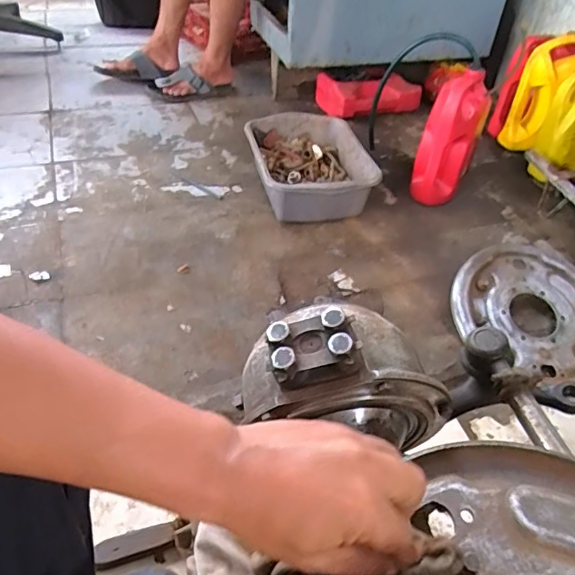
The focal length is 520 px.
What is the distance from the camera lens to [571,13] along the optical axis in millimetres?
1270

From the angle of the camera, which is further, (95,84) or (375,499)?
(95,84)

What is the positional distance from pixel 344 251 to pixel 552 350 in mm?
433

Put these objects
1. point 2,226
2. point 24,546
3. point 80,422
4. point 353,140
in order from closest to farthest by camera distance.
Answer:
1. point 80,422
2. point 24,546
3. point 2,226
4. point 353,140

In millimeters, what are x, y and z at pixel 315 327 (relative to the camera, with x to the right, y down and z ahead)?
(22, 31, 415)

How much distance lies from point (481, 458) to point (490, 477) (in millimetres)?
14

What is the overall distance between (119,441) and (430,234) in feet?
3.222

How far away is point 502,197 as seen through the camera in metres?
1.249

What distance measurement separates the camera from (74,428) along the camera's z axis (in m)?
0.249

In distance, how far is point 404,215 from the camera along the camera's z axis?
1190 millimetres

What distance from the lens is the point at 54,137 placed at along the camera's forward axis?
1321mm

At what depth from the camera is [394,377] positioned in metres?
0.408

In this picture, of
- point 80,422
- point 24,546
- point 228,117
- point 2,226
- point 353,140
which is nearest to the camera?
point 80,422

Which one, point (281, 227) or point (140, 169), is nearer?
point (281, 227)

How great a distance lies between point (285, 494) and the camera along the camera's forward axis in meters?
0.274

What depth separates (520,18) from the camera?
1378 millimetres

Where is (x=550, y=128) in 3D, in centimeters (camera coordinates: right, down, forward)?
(61.6, -37.3, 122.7)

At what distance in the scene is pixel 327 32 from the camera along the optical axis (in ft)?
4.111

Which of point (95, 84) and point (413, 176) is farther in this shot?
point (95, 84)

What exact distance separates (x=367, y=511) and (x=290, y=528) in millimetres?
41

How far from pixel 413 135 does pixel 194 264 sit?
0.751 m

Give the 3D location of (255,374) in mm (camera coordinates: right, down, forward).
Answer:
(-28, 78, 466)

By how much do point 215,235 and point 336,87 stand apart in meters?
0.619
